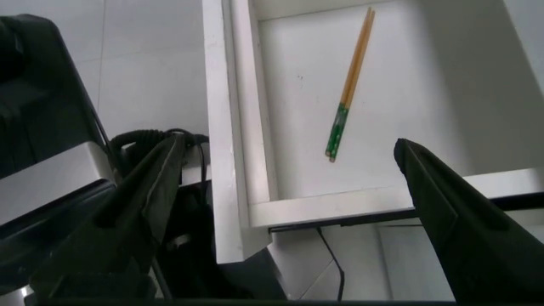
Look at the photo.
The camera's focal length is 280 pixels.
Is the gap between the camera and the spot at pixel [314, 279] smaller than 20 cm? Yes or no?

No

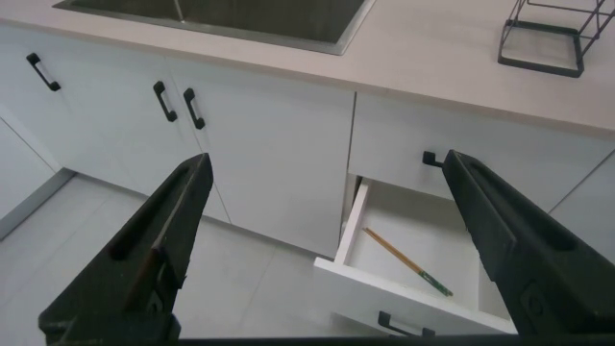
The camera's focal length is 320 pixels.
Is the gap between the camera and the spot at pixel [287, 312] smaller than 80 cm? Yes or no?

No

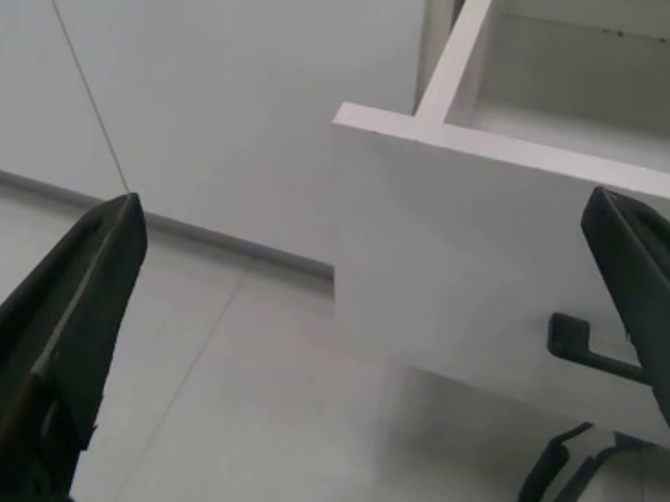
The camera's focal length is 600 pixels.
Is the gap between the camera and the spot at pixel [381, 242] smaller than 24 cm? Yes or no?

No

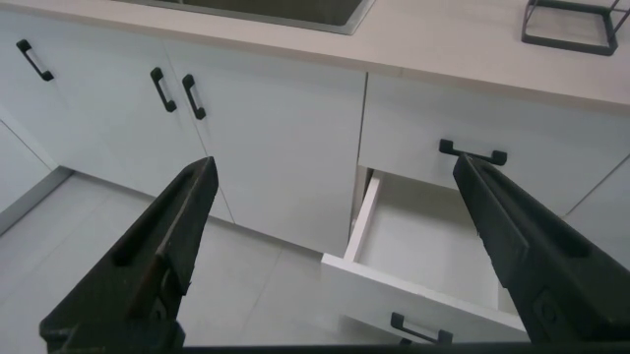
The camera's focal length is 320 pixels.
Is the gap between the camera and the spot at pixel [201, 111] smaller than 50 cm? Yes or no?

No

